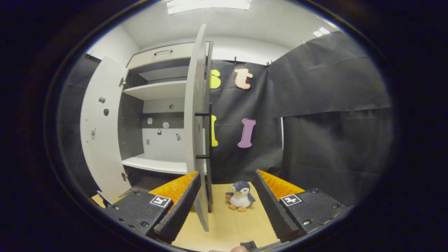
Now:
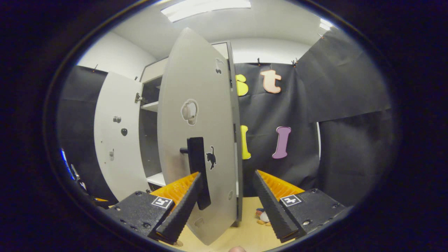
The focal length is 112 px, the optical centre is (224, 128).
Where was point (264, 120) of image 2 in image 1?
[231, 112]
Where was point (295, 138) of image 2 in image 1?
[260, 130]
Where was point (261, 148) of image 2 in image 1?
[228, 137]
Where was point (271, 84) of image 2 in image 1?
[242, 81]
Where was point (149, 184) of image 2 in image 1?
[124, 166]
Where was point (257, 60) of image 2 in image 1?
[234, 58]
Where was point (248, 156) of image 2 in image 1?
[216, 143]
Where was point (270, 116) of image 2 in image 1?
[237, 109]
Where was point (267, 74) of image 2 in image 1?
[240, 71]
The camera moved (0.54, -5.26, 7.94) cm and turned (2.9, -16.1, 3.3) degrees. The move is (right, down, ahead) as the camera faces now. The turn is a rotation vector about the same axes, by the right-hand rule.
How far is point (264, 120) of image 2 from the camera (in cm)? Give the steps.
Match in image 1: (231, 112)
Lens distortion: small
Without the rotation = (231, 112) rotated by (-2.9, 16.1, -3.3) degrees = (263, 116)
Parallax in y = 116 - 120 = -4 px, too small to triangulate
Depth by eye ~ 91.4 cm
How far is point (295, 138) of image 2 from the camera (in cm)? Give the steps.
Match in image 1: (260, 130)
Lens distortion: too large to triangulate
Depth by eye ~ 84.3 cm
